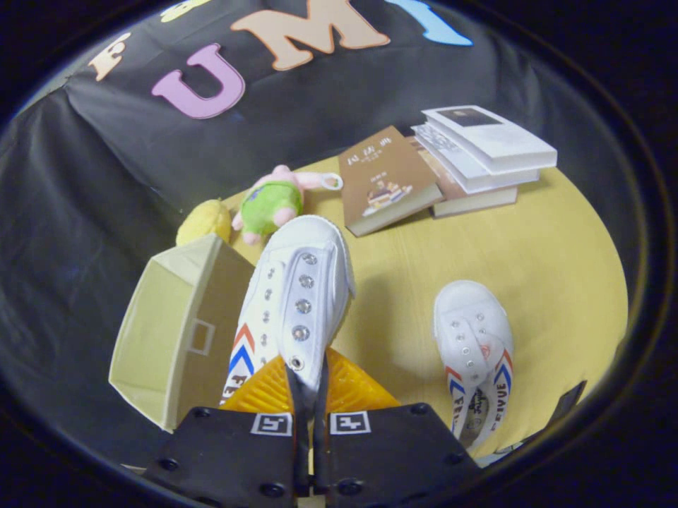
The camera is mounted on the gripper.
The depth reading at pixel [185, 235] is 48.1 centimeters.
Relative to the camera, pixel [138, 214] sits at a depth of 66.4 centimeters.
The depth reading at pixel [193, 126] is 55.0 centimeters.
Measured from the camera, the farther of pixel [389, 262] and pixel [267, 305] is pixel [389, 262].
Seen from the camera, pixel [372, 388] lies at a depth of 9.2 centimeters.
